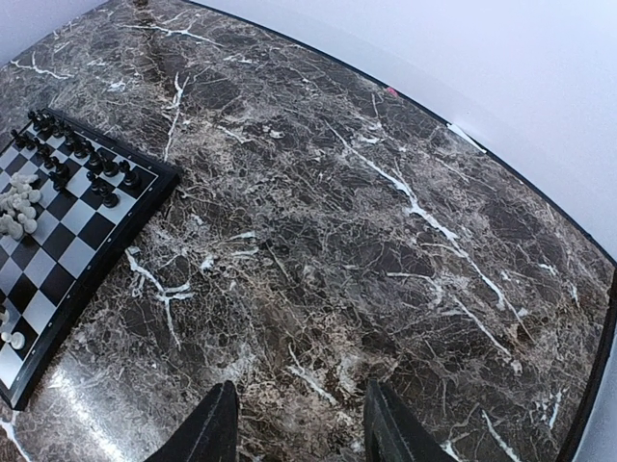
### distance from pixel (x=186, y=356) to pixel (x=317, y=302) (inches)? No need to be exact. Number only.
5

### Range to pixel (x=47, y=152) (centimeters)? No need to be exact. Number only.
32

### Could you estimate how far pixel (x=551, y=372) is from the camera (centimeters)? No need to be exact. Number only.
24

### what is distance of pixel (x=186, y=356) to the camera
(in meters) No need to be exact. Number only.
0.24

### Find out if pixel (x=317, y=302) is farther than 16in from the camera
no

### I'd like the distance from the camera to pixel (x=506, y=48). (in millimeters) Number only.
286

